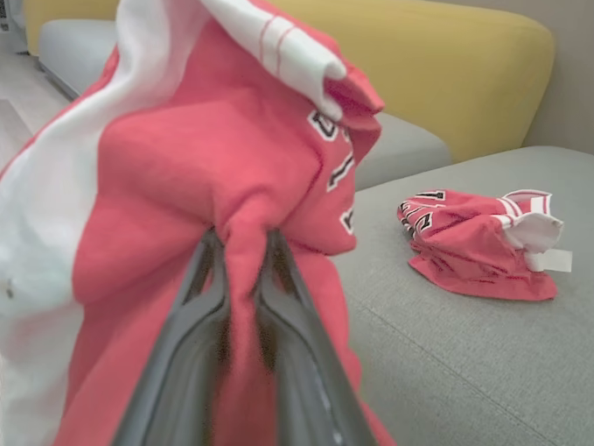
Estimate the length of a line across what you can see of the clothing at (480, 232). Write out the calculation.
Real size: about 11.2 cm
Edges: (480, 195), (480, 295)
Size in the image = 295 - 195 = 100 px
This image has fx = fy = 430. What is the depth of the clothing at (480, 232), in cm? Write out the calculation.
Depth = focal length * real size / size in the image = 430 * 11.2 / 100 = 48.2 cm
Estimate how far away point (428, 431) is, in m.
0.407
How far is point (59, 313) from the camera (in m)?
0.122
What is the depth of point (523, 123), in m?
1.205
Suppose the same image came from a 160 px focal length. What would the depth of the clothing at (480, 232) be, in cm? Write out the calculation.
Depth = focal length * real size / size in the image = 160 * 11.2 / 100 = 17.9 cm
